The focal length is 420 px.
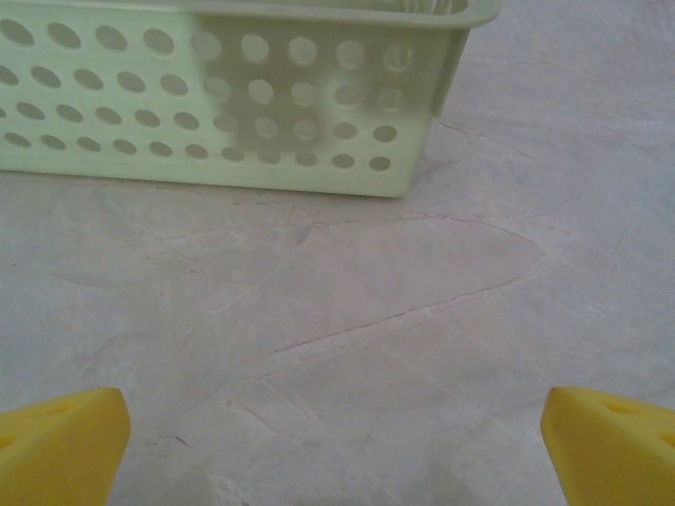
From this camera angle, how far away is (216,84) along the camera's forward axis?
0.451ft

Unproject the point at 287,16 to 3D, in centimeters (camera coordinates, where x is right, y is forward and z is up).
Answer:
(-1.2, 11.3, 6.6)

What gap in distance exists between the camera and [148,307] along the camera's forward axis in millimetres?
154

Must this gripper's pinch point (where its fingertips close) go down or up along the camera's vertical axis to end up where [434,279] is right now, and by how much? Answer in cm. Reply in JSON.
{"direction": "up", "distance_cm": 2.5}

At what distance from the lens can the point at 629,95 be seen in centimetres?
23.9

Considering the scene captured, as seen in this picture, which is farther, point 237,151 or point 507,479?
point 237,151

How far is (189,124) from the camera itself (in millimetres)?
153

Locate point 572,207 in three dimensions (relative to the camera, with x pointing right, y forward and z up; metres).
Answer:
(0.111, 0.189, 0.022)

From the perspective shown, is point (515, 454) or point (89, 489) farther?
point (515, 454)

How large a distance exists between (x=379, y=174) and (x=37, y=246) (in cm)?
14.2

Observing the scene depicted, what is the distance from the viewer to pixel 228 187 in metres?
0.188

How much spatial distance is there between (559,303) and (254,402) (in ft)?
0.395

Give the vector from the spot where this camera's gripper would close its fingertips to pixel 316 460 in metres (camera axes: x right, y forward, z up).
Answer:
(-0.005, 0.034, -0.028)

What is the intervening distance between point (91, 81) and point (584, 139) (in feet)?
0.749

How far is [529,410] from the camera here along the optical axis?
0.448ft

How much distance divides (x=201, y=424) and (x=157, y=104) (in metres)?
0.110

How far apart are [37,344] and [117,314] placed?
2.7 cm

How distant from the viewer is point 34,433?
0.070 meters

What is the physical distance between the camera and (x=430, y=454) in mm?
128

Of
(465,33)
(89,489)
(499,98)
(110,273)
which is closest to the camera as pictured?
(89,489)

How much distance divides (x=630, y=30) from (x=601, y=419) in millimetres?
319

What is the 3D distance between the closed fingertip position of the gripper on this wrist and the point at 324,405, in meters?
0.045

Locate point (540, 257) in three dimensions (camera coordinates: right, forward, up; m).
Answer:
(0.087, 0.172, -0.001)

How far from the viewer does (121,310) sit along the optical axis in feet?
0.500

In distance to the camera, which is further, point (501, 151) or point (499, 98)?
point (499, 98)

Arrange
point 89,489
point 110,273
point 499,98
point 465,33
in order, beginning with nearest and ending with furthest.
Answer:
1. point 89,489
2. point 465,33
3. point 110,273
4. point 499,98

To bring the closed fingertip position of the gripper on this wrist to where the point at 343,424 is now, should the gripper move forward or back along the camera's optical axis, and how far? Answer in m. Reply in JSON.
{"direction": "forward", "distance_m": 0.040}
